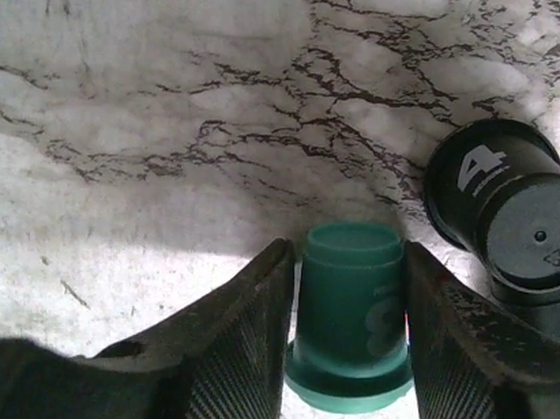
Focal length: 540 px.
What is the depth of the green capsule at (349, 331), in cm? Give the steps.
Physical span ~ 4.8 cm
Opposite edges: (349, 223), (349, 412)
Span in the image = 412 - 223 = 189 px
Distance = focal length * physical span / span in the image = 540 * 4.8 / 189 = 13.7 cm
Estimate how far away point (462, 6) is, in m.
0.13
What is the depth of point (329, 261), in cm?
13.0
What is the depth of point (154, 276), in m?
0.15
